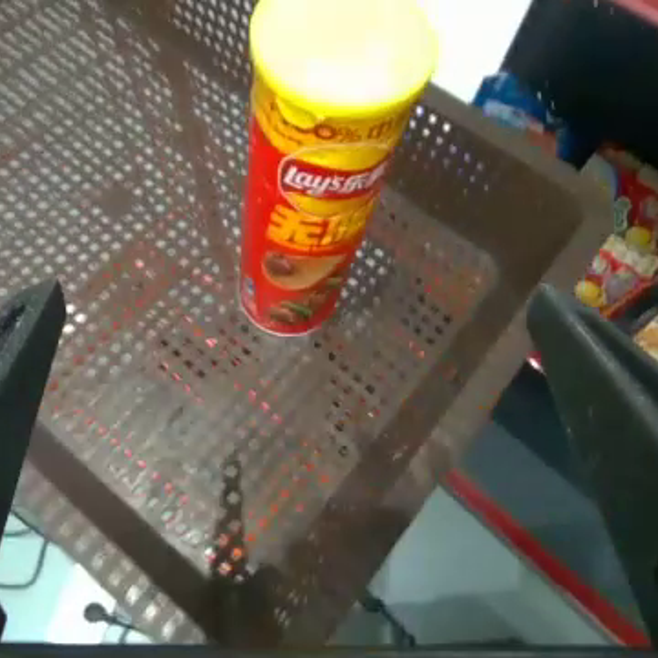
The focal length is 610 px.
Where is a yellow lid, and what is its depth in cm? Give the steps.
Position in the image: (344, 52)
Edges: (253, 58), (435, 58)
Size in the image = 435 - 253 = 182 px
Physical size ≈ 6.9 cm
Depth = focal length × physical size / size in the image = 610 × 6.9 / 182 = 23.1 cm
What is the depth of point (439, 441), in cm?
30.3
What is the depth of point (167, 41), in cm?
49.4
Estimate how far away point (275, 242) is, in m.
0.317
